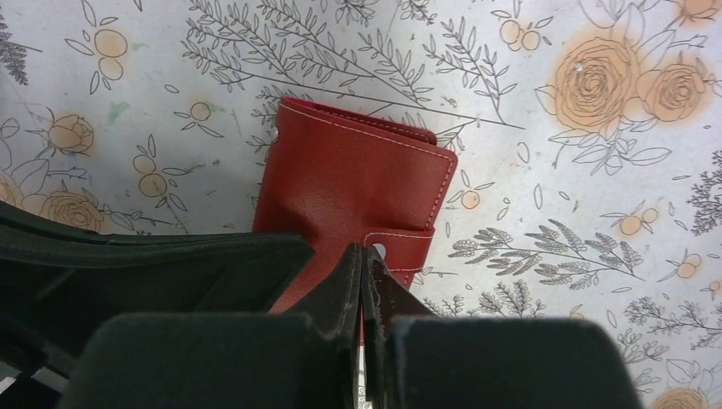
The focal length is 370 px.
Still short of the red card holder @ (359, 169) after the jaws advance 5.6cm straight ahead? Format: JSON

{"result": false}

